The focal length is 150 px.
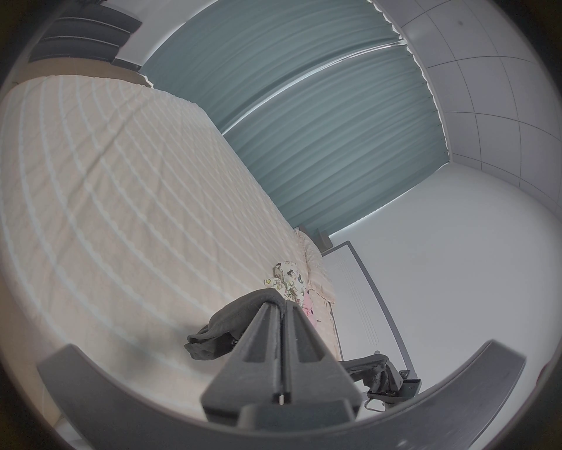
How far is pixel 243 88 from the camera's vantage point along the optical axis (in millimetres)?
1199

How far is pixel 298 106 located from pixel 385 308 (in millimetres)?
1969

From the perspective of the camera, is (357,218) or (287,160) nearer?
(287,160)

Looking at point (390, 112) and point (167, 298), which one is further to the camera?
point (390, 112)

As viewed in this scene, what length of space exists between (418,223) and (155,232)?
1.995m

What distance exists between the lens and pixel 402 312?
2.651ft

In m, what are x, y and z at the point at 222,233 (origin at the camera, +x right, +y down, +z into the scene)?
(-0.221, 0.034, 0.561)

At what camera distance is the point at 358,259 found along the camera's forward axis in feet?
4.654

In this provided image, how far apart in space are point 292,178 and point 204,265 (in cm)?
147.2

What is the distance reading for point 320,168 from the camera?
161.6 cm

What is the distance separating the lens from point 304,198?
179.9cm

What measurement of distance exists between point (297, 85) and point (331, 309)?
2154 millimetres

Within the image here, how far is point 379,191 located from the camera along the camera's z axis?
5.643 ft

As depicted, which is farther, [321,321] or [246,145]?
[246,145]

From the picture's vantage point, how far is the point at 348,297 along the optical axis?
117.5 cm

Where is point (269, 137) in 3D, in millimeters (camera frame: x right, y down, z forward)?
(-115, -918, 1462)

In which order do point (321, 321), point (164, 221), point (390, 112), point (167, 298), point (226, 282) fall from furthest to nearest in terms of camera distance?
point (390, 112) > point (321, 321) > point (226, 282) > point (164, 221) > point (167, 298)

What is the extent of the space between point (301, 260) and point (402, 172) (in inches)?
68.07

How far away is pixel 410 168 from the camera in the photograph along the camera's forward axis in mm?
1531

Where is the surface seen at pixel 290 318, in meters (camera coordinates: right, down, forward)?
(0.005, 0.050, 0.073)

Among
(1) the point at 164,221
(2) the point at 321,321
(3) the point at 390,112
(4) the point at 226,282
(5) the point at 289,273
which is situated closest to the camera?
(1) the point at 164,221

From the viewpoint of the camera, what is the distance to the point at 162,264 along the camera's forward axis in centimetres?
29.4

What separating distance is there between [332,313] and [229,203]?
1186mm
